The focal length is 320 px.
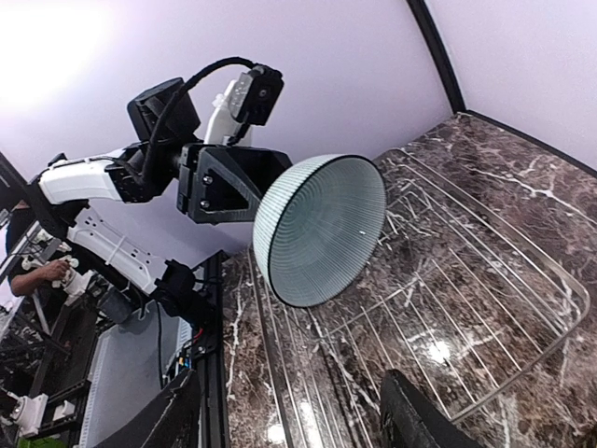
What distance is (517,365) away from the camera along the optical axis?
0.272 m

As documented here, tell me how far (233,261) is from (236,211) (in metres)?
0.518

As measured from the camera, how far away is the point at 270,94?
26.9cm

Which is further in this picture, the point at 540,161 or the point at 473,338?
the point at 540,161

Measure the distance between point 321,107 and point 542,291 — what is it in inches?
21.90

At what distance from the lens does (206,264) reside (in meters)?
0.805

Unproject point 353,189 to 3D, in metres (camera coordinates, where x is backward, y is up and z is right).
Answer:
(-0.231, 0.026, 0.047)

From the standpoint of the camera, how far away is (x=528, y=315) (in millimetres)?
302

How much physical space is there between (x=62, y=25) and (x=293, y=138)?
582mm

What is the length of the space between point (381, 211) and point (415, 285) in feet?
0.806

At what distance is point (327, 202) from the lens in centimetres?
24.2

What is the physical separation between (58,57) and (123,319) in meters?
0.719

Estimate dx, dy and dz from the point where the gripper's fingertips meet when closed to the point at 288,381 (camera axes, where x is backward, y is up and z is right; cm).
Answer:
(-34.0, -17.9, -0.2)

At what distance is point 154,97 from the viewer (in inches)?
11.19

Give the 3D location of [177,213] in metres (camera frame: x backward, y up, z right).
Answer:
(-0.748, 0.028, -0.273)

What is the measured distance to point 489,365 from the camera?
0.294m

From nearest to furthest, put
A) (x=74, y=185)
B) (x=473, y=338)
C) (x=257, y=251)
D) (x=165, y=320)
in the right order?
(x=257, y=251) < (x=473, y=338) < (x=74, y=185) < (x=165, y=320)

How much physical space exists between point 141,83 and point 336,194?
54.8cm

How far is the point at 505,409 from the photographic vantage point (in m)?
0.248

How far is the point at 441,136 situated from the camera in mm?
642

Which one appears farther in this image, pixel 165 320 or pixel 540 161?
pixel 165 320

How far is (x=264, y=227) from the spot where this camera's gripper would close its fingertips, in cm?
10.8

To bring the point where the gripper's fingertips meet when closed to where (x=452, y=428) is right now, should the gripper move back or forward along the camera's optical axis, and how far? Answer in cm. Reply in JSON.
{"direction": "back", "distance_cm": 3.5}

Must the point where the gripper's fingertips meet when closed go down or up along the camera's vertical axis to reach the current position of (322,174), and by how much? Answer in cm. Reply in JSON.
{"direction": "up", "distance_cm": 8.7}

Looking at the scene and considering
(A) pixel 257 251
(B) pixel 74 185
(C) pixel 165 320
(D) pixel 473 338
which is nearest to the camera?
(A) pixel 257 251

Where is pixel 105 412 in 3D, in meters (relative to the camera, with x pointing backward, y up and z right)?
(-0.588, -0.449, -0.441)

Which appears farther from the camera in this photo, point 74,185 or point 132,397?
point 132,397
